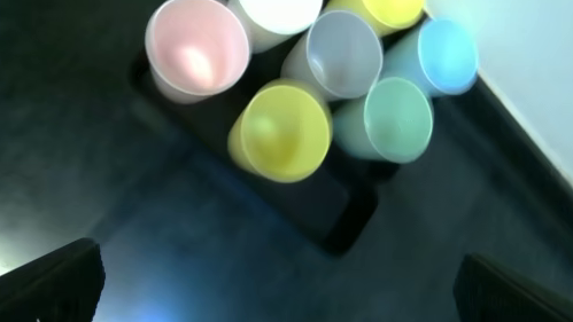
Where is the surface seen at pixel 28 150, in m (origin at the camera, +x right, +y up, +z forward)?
(-0.212, 0.008, 0.288)

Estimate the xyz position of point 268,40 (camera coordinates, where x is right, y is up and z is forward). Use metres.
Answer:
(-0.016, 0.101, 0.311)

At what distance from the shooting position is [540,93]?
0.431 metres

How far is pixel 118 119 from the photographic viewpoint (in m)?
0.322

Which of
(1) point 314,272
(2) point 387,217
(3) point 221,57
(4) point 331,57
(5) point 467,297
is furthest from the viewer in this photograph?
(2) point 387,217

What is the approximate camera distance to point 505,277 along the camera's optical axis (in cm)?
8.5

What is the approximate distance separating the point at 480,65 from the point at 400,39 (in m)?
0.124

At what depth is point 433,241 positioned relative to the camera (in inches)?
18.53

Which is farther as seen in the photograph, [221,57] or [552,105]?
[552,105]

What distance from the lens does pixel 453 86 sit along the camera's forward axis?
380mm

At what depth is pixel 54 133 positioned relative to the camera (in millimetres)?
298

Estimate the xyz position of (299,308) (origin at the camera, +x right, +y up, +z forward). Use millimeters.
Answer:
(12, -152, 385)

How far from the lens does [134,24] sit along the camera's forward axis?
0.334 m

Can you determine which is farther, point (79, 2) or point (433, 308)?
point (433, 308)

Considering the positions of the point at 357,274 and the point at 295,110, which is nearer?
the point at 295,110

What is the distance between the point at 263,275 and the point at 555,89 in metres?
0.367

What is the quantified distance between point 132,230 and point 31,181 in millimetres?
91

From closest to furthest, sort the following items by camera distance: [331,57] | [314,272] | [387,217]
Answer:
[331,57]
[314,272]
[387,217]

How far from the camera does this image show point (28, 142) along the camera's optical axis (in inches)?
11.37

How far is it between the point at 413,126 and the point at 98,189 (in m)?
0.294

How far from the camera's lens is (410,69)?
1.206ft

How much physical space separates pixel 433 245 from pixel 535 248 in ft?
0.611

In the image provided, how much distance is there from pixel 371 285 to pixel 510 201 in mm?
251
